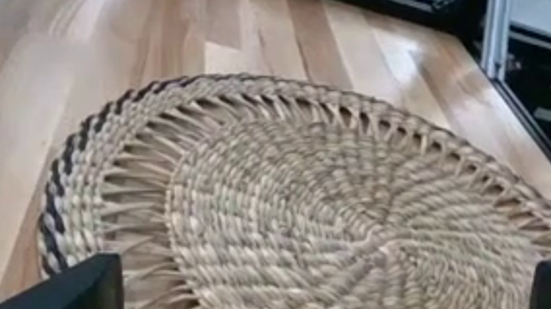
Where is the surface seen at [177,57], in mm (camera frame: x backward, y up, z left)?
(-496, 75, 76)

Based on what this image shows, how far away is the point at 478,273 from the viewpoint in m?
0.37

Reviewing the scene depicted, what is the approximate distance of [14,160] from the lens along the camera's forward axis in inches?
13.26

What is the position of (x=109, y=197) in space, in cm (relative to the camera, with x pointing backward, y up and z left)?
(-32.7, -2.2, 8.6)

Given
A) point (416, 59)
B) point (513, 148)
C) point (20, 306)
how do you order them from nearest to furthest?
point (20, 306) → point (513, 148) → point (416, 59)

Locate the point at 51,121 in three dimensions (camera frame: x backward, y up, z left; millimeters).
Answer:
(-376, 19, 133)

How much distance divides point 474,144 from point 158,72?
273 millimetres

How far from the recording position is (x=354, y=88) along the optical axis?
0.56 meters

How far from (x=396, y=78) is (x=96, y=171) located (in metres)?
0.35

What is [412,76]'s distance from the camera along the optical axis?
2.051ft

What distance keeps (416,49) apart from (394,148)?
0.26 metres

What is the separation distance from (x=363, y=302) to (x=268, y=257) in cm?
5.4

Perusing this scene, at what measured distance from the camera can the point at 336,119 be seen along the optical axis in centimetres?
47.8

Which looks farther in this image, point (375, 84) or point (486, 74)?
point (486, 74)

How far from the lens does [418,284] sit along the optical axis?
346 millimetres

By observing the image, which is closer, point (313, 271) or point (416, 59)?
point (313, 271)

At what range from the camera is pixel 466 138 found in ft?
1.77

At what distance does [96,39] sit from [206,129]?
0.435ft

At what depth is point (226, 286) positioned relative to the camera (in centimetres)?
29.8

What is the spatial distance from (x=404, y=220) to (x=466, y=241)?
43 mm

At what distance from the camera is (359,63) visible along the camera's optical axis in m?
0.61

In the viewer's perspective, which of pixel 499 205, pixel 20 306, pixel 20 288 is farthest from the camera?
pixel 499 205
